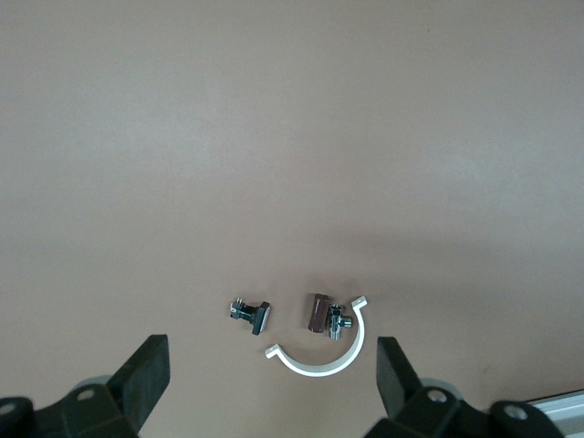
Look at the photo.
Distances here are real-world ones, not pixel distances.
Could you work out the distance between the spot at (565,85) and the spot at (221,155)?
=> That's roughly 58.9 centimeters.
Could you work out the distance between the spot at (99,286) and the spot at (138,70)?
=> That's roughly 37.4 centimeters.
Could you work out the distance between the spot at (367,189) and the spot at (250,316)?
=> That's roughly 29.5 centimeters.
The spot at (565,85) closer than 40 centimeters to the lens? True or false?
=> False
